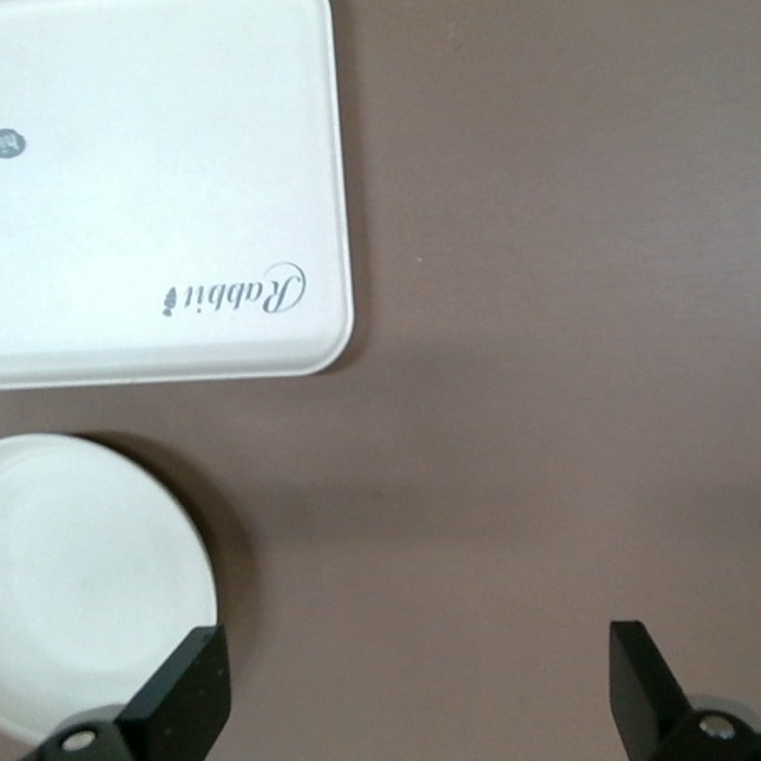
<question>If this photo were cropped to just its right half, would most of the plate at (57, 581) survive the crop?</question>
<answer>no</answer>
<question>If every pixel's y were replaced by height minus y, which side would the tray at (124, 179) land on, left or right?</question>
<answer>left</answer>
